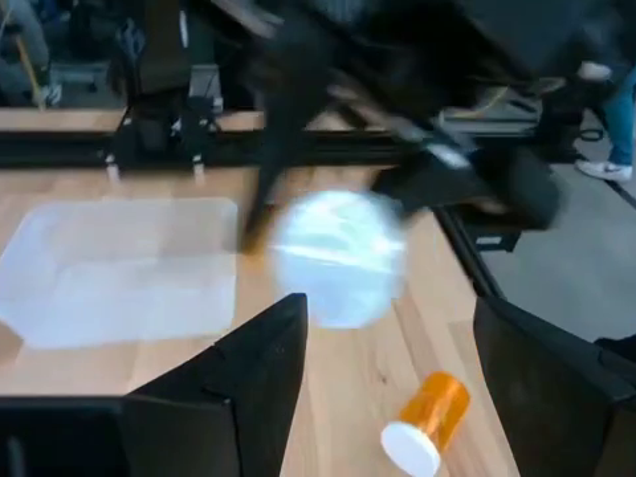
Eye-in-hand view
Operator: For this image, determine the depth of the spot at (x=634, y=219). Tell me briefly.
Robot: Looks like 204.0 centimeters.
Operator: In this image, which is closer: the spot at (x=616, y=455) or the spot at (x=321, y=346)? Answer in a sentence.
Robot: Pretty sure it's the spot at (x=616, y=455).
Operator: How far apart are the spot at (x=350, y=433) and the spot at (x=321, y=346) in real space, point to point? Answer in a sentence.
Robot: That's roughly 8.4 centimeters.
